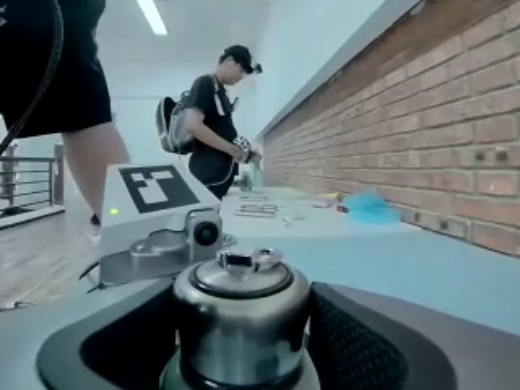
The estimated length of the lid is 37 mm.
